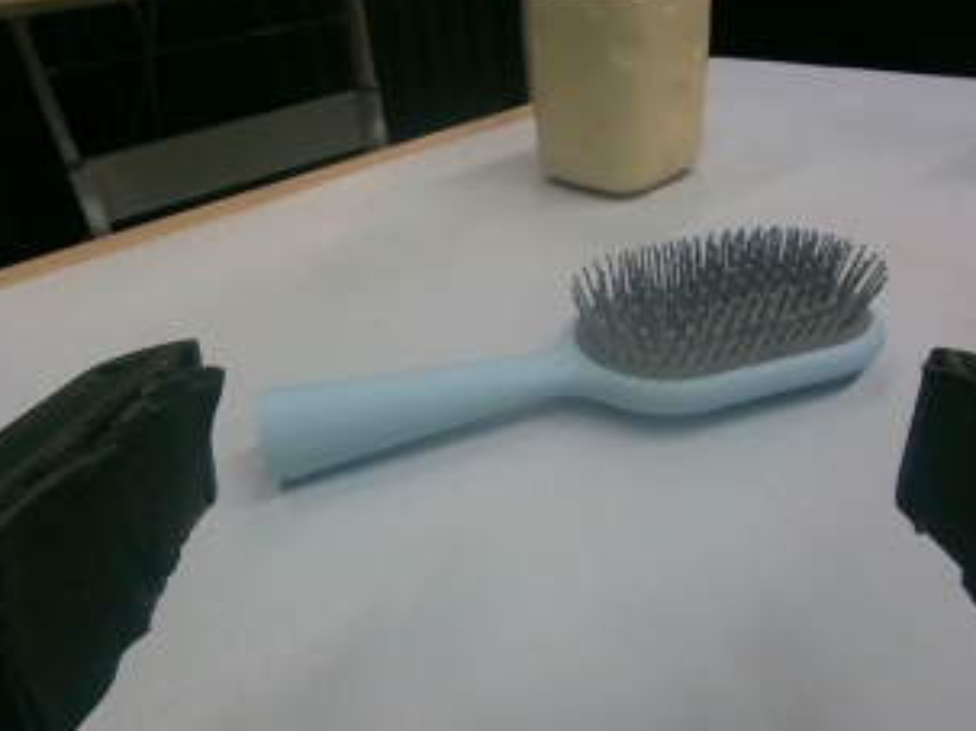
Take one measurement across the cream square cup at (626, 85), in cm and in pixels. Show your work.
Actual span ≈ 10.2 cm
Edges: (529, 85), (703, 85)
Apparent span = 703 - 529 = 174 px
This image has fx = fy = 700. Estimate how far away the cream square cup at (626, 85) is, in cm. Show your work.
Distance from the camera = focal length × actual span / apparent span = 700 × 10.2 / 174 = 41.0 cm
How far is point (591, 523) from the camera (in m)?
0.206
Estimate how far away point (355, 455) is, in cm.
22.7
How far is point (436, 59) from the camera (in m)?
2.451
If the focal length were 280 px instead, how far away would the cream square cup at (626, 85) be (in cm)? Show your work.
Distance from the camera = focal length × actual span / apparent span = 280 × 10.2 / 174 = 16.4 cm
